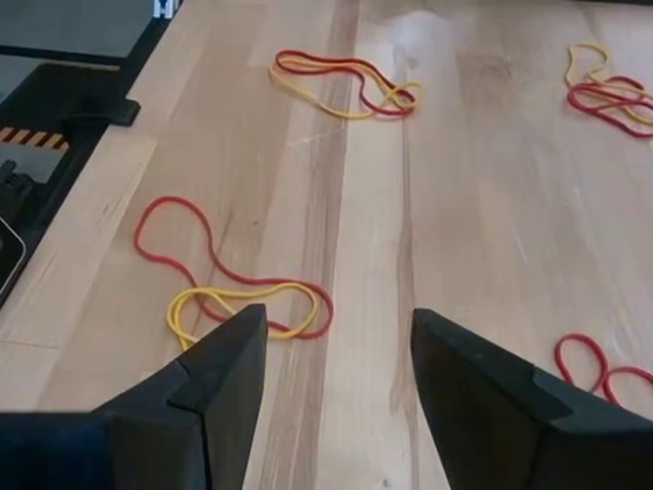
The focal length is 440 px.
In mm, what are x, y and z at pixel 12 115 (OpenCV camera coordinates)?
(-1183, -490, 1591)

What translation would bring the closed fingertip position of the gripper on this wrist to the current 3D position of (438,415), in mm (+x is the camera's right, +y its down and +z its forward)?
(18, 16, -19)

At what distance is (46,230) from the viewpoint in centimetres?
27.0

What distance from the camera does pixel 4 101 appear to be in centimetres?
163.6

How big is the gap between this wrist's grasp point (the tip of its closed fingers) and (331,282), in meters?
0.151

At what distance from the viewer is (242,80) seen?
0.376 meters

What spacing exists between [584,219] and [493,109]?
12.1cm

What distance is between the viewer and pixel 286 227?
28.3 centimetres

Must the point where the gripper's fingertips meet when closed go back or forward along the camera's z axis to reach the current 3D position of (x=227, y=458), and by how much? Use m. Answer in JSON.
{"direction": "back", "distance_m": 0.040}

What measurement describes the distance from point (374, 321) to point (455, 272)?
0.201ft

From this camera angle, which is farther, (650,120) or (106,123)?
(650,120)

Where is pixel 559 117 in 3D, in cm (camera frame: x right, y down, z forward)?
(19.0, -10.4, 36.9)

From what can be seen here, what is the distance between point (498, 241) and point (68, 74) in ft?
6.612

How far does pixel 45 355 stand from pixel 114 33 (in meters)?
2.198

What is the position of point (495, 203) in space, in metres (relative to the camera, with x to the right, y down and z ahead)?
(0.115, -0.028, 0.307)

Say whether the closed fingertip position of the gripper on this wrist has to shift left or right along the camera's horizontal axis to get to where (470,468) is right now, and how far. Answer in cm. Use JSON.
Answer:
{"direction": "right", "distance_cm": 2.1}

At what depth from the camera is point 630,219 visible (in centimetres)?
30.6

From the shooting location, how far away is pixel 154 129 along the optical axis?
333mm

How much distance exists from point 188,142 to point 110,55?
1.901m

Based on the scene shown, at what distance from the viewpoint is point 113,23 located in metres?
2.028

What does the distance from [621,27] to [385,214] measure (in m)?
0.372

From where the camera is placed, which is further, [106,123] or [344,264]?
[106,123]

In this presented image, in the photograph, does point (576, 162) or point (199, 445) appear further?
point (576, 162)

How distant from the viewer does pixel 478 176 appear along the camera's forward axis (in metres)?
0.322

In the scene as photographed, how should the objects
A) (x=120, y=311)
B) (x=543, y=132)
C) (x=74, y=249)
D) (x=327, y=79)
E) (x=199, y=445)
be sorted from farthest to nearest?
(x=327, y=79)
(x=543, y=132)
(x=74, y=249)
(x=120, y=311)
(x=199, y=445)

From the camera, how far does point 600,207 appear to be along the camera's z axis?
31.1cm

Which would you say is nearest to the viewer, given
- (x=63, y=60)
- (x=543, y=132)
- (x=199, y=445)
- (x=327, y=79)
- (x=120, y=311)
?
(x=199, y=445)
